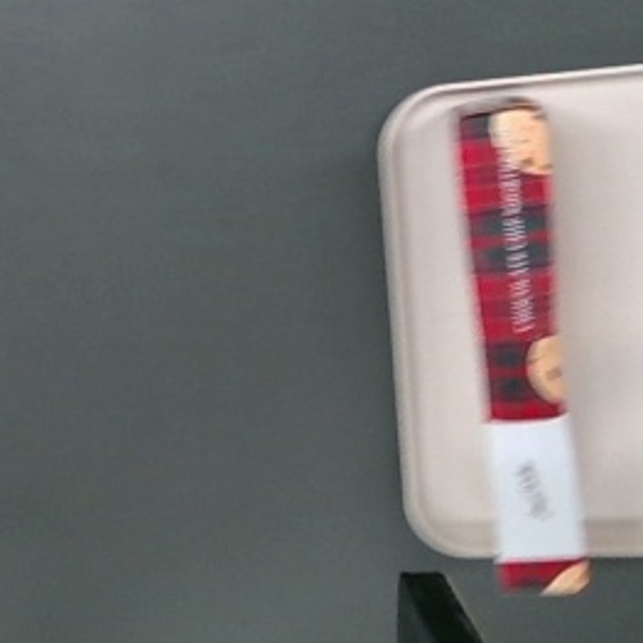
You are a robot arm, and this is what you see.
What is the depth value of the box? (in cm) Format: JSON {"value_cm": 43.5}
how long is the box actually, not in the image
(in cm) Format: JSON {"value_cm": 23.4}
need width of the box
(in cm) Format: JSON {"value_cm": 3.4}
